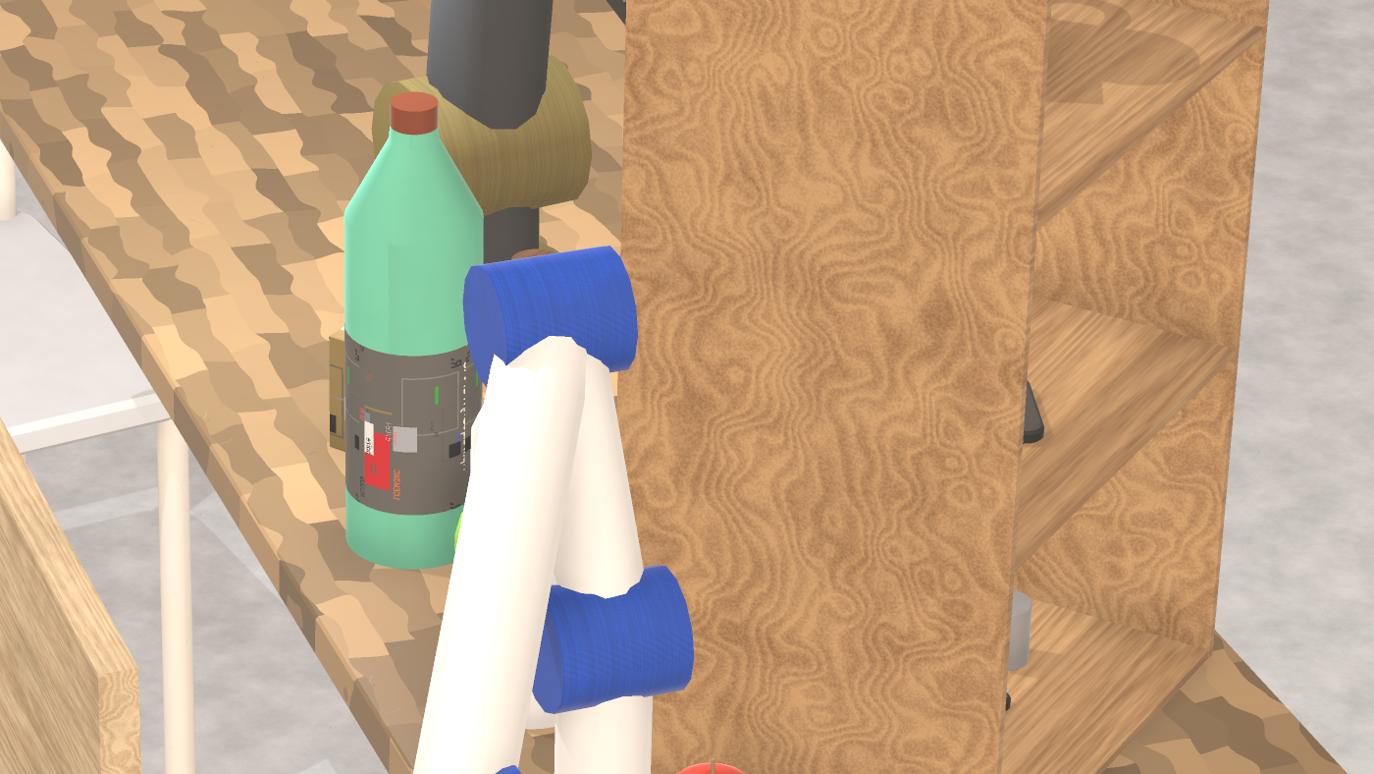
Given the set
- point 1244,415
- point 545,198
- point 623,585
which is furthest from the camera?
point 1244,415

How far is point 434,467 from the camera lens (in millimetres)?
3230

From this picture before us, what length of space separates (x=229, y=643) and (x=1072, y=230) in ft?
6.598

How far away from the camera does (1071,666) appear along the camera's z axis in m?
3.165

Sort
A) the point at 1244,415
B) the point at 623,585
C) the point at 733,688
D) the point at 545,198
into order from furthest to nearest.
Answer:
the point at 1244,415 → the point at 545,198 → the point at 733,688 → the point at 623,585

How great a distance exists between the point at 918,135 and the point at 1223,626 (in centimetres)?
236.4

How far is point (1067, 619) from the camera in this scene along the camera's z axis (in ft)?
10.553

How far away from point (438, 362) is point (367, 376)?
4.8cm

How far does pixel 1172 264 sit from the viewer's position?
308.5cm

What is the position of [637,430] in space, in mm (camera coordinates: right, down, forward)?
(-29, 25, 2931)

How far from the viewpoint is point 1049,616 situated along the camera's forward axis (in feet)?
10.562

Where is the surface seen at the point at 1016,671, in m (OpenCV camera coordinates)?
(0.206, 0.178, 3.158)

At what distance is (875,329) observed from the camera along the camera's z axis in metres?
2.819

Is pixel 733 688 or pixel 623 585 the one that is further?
pixel 733 688

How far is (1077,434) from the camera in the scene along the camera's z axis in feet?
9.790

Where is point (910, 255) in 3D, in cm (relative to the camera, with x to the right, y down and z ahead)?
(12.3, -7.2, 278.8)

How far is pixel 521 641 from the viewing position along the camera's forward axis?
106.24 inches

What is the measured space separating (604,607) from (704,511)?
17.3 centimetres

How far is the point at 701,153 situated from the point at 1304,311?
2927 mm

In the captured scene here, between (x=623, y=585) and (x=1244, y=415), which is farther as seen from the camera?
(x=1244, y=415)

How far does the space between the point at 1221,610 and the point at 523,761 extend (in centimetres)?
211.7

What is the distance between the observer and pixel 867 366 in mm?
2832
